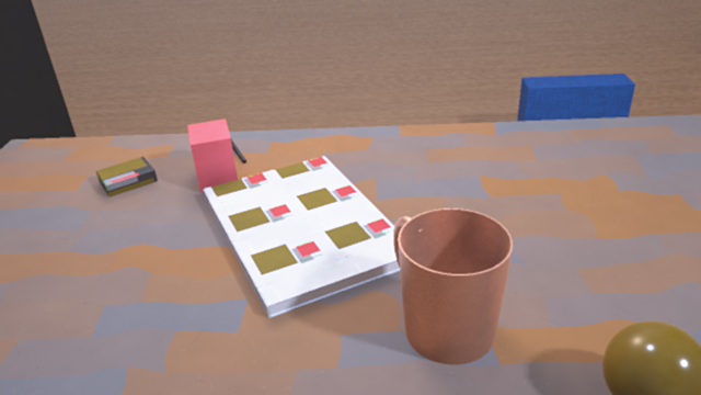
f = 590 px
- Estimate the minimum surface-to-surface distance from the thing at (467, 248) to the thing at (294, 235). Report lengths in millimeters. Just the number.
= 24
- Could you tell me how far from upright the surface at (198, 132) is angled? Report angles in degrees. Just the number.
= 90
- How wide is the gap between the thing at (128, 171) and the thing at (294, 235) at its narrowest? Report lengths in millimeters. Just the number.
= 84
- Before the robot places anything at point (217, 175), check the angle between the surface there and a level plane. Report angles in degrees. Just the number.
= 90
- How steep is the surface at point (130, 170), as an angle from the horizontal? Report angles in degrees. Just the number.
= 1
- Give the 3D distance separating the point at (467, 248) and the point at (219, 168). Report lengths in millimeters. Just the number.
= 331
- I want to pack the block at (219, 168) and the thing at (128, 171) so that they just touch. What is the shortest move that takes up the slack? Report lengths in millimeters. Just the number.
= 49
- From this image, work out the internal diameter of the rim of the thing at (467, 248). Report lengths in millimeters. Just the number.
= 82
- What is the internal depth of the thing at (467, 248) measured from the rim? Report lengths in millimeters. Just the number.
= 86
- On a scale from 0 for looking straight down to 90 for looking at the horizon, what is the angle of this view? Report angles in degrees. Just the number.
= 58
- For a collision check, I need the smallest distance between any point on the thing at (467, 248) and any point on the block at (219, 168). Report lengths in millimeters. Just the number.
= 258
